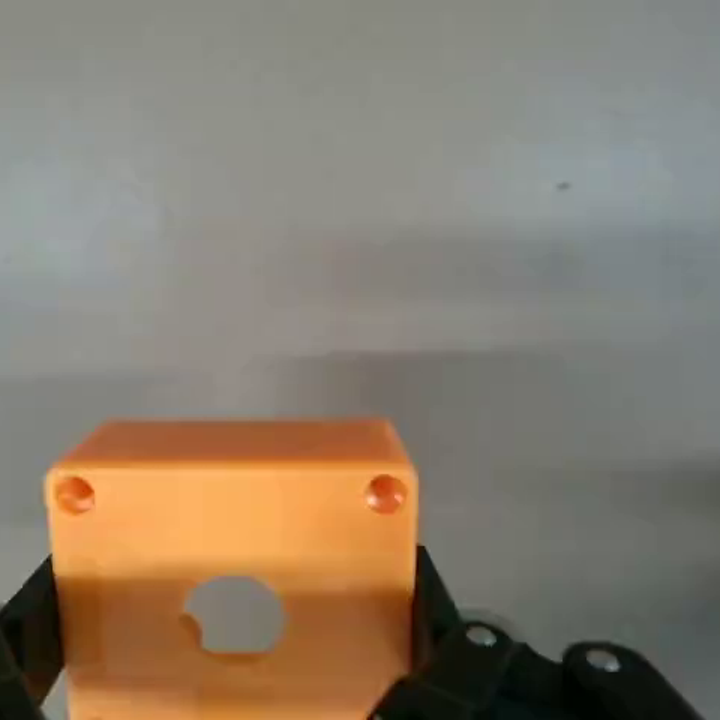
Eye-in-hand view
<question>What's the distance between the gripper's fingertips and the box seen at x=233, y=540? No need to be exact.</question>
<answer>4 centimeters</answer>
